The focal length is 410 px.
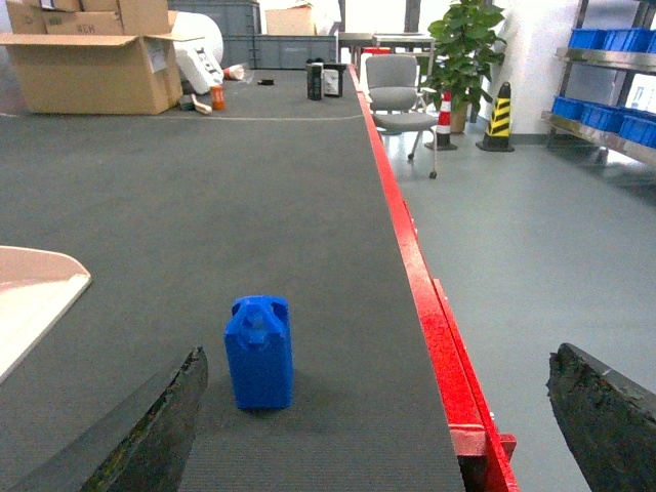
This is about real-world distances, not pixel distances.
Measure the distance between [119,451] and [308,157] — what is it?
980 mm

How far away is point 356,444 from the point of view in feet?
1.04

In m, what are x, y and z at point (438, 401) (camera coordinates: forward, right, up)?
(0.353, 0.089, -0.125)

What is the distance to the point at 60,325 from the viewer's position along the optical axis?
17.35 inches

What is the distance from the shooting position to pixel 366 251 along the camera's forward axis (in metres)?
0.59

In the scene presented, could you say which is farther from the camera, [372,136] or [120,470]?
[372,136]

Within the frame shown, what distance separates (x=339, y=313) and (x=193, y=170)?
2.042 feet

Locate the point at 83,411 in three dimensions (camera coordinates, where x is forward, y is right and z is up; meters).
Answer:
(0.341, -0.210, -0.130)

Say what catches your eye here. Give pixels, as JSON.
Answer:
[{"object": "potted plant", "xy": [460, 47]}, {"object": "chair", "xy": [401, 98]}, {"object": "striped cone", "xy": [500, 113]}]

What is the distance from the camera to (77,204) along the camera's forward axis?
2.460ft

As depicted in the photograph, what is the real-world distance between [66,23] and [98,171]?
2.463ft

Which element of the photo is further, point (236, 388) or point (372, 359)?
point (372, 359)

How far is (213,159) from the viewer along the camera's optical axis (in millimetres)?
994

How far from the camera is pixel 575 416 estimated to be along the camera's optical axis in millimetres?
88

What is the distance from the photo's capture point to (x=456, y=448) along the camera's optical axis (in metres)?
0.32

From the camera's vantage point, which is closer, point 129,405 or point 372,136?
point 129,405

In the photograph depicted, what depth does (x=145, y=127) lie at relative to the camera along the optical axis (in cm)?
127.0

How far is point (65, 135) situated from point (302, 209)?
87.9cm
